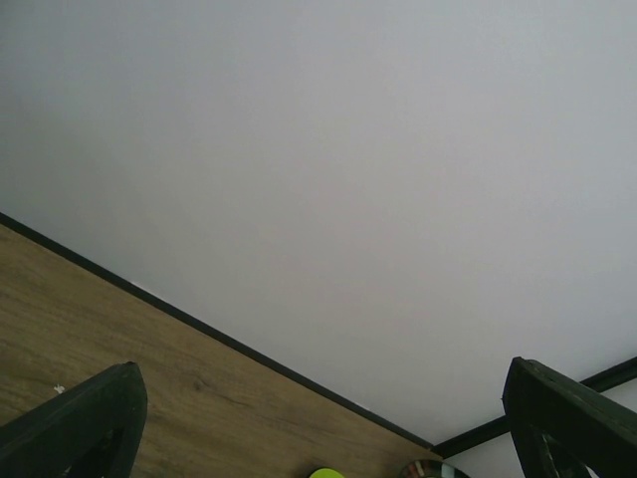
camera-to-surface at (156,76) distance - 42.2 centimeters.
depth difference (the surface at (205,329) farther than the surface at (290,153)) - 15.1 centimeters.
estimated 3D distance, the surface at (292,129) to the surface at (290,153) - 3.2 centimeters.
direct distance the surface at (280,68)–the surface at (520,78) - 28.8 centimeters.
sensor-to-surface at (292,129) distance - 47.5 centimeters.
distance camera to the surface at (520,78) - 46.7 centimeters.
